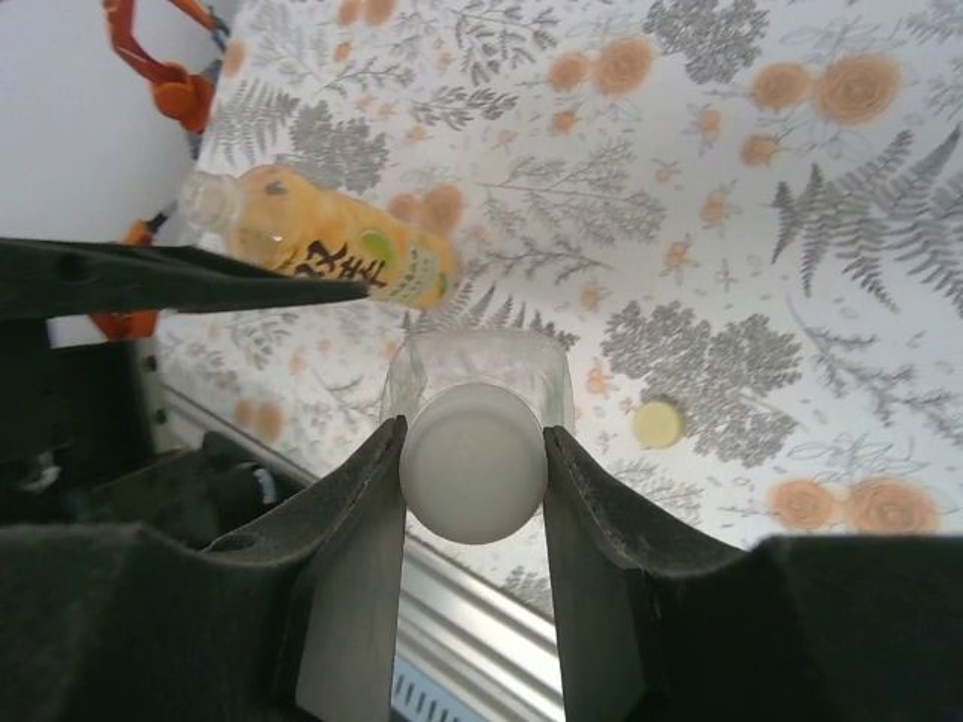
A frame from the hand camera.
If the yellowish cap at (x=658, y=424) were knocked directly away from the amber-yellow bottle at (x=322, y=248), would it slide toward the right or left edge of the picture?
right
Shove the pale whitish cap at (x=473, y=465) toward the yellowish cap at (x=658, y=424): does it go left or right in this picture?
right
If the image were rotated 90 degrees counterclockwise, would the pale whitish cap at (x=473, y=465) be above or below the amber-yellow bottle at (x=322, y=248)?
above
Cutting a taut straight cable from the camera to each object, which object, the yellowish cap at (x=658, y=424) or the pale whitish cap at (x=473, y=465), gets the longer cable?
the yellowish cap
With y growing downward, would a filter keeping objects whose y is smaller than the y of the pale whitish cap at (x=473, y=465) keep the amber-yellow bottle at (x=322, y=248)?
yes
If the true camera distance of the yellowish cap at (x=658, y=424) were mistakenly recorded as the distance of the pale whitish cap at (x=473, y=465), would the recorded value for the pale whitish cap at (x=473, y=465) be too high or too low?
too high
